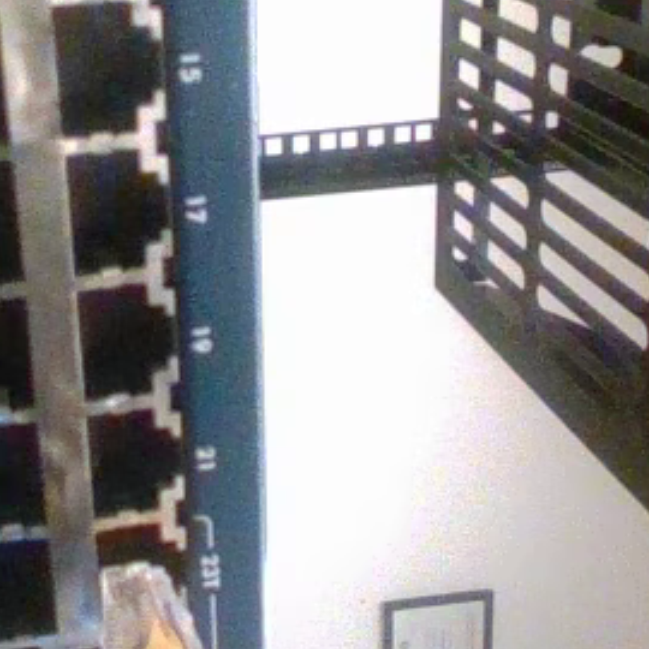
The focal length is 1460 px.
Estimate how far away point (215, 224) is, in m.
0.150
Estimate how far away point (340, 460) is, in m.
4.448
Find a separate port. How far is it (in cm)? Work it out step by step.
Pixel: (118, 210)
Edges: (113, 155), (124, 268)
Size in the image = sqrt((124 - 113)^2 + (268 - 155)^2) = 114 px
True size: about 1.2 cm
Depth = focal length * true size / size in the image = 1460 * 1.2 / 114 = 15.4 cm
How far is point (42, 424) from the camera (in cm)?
15.5
